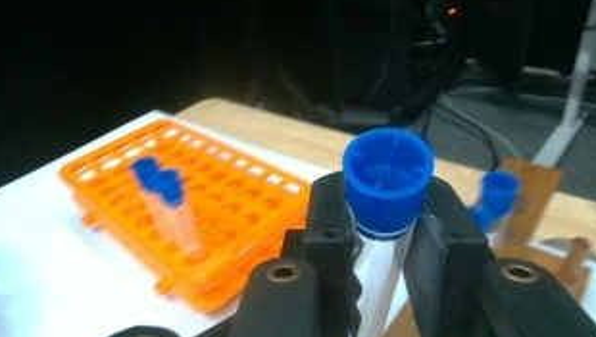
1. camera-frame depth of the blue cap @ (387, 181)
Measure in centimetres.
7.3 cm
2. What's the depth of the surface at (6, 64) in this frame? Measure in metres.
0.951 m
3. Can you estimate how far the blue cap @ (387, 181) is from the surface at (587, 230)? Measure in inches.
13.8 in
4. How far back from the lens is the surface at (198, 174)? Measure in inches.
14.8 in
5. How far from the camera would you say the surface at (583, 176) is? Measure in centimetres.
128.2 cm
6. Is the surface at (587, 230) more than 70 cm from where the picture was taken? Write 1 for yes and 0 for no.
0
